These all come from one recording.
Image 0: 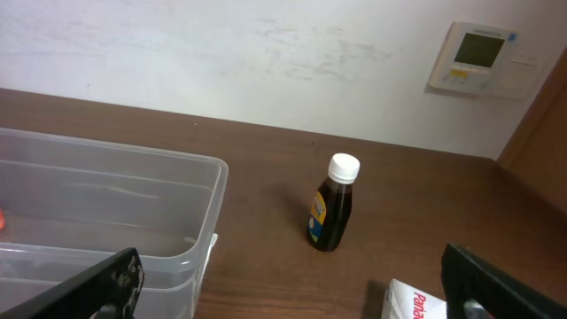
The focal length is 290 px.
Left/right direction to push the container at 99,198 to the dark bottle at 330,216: right.
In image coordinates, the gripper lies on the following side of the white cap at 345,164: left.
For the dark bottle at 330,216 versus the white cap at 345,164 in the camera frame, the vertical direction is down.
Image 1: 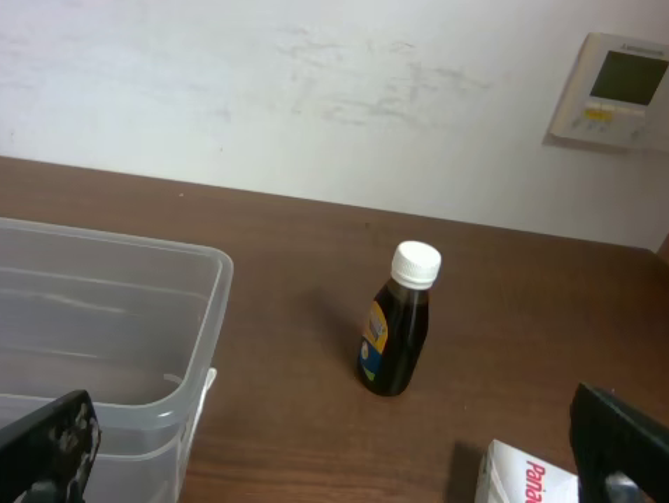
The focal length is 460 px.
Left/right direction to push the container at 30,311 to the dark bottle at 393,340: right.
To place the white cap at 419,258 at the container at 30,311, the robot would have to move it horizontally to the left in the image.
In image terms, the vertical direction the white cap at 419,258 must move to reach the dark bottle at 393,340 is down.
